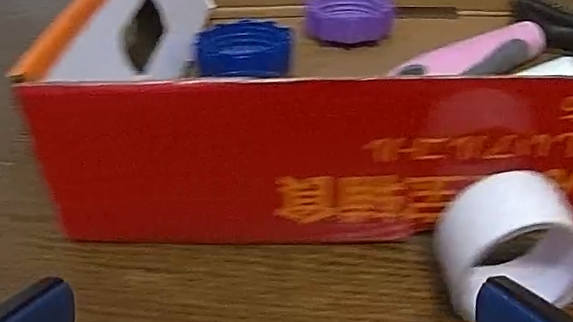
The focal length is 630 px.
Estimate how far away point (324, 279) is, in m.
0.215
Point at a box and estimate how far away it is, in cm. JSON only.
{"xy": [338, 152], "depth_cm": 20.3}
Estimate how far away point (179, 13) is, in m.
0.362
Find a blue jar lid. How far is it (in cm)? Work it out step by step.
Pixel: (235, 49)
Edge pixels: (195, 48), (291, 48)
Size in pixels = 291 - 195 = 96 px
True size ≈ 5.2 cm
Distance from the camera = focal length × true size / size in pixels = 630 × 5.2 / 96 = 34.1 cm
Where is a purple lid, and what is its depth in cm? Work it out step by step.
Pixel: (333, 14)
Edge pixels: (305, 17), (393, 17)
Size in pixels = 393 - 305 = 88 px
True size ≈ 5.2 cm
Distance from the camera = focal length × true size / size in pixels = 630 × 5.2 / 88 = 37.2 cm
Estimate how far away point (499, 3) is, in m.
0.405
